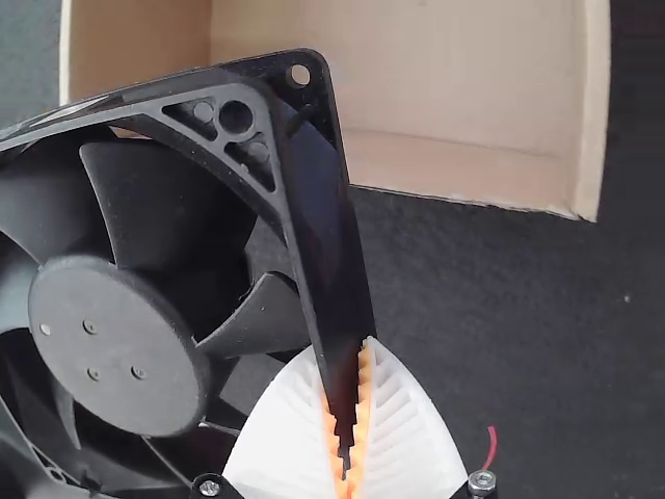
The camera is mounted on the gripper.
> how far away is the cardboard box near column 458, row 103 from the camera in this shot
21.2 centimetres
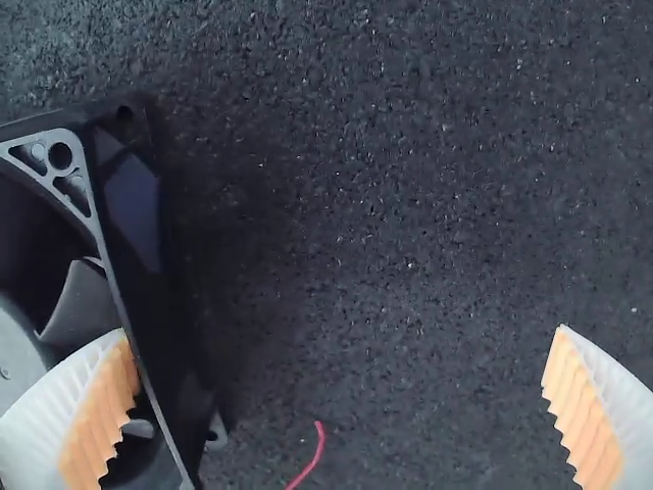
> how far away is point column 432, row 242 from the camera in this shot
11.8 centimetres
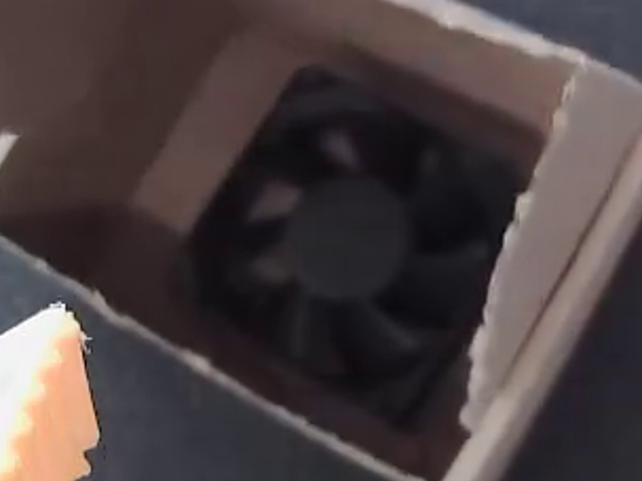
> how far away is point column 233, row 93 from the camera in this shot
43.2 centimetres
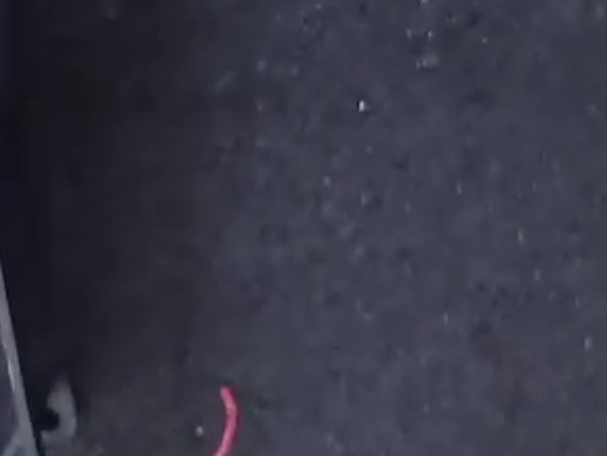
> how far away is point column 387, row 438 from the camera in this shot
18.6 centimetres
